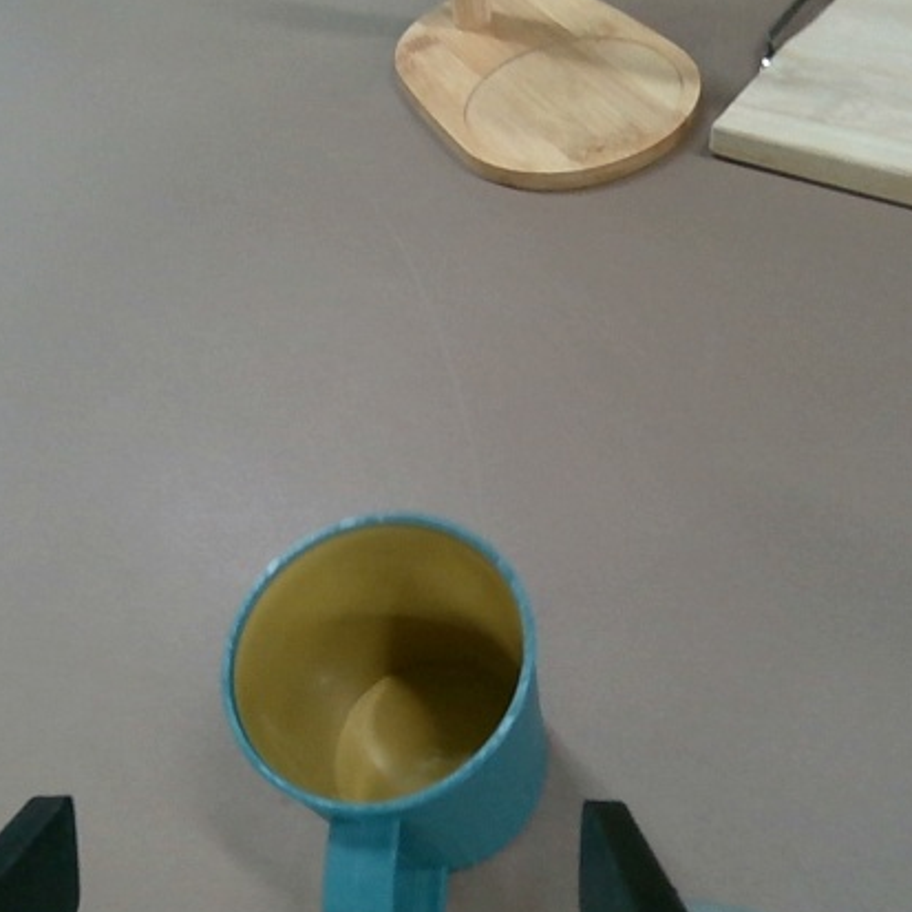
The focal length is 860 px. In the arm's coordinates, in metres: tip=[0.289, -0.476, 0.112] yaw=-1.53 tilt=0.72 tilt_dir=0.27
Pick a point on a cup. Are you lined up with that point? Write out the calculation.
Cup: at (383, 643)
Where the gripper would land, going straight down: (378, 897)
Offset right in the image ≈ -0.007 m
Offset up in the image ≈ 0.089 m
Image right, in the arm's axes = (cos(yaw), sin(yaw)) = (cos(-1.53), sin(-1.53)) = (0.041, -0.999)
Image up, in the arm's axes = (-sin(yaw), cos(yaw)) = (0.999, 0.041)
Move = offset right × image right + offset up × image up = -0.007 × (0.041, -0.999) + 0.089 × (0.999, 0.041) = (0.089, 0.011) m
Target = tip + move = (0.289, -0.476) + (0.089, 0.011) = (0.378, -0.465) m
Distance to move = √(0.089² + 0.011²) = 0.090 m
Lined up (within 0.02 m)? 0.090 ≥ 0.02, so no
